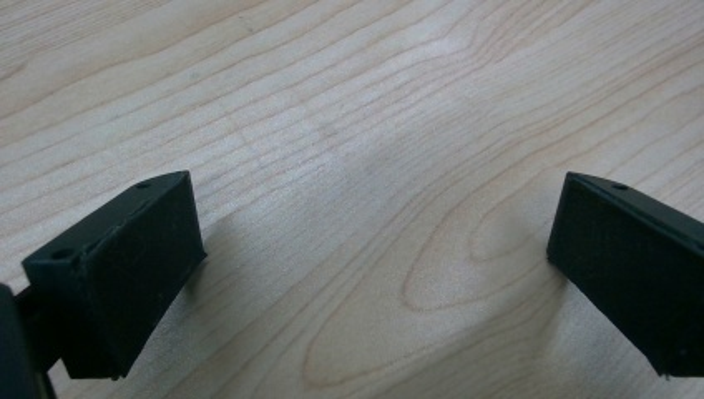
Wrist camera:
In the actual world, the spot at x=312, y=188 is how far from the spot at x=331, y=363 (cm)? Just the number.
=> 4.6
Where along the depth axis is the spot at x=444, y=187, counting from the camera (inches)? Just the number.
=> 4.1
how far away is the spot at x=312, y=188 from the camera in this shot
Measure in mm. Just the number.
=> 103
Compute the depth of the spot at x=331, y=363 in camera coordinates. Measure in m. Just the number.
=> 0.087
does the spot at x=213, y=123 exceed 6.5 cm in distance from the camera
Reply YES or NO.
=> YES
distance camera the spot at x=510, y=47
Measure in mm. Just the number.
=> 123
